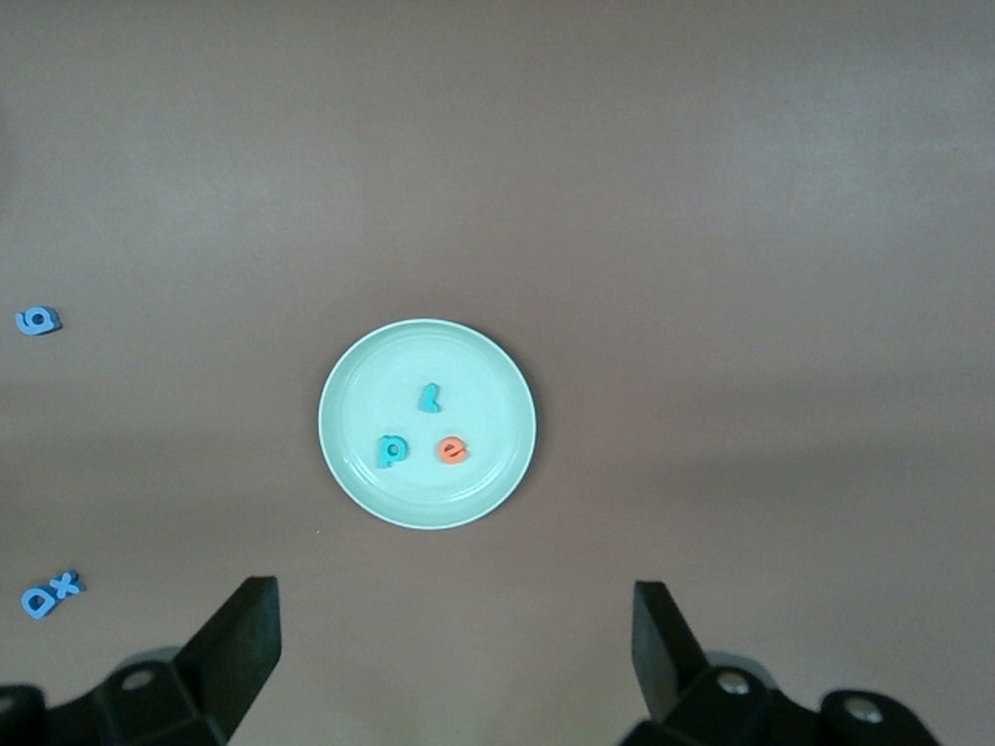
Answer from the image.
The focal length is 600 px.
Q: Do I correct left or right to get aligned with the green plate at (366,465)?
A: left
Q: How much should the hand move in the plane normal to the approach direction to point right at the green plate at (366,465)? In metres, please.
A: 0.115 metres to the left and 0.074 metres down
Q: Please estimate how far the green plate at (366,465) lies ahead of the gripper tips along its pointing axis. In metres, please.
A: approx. 0.406 metres
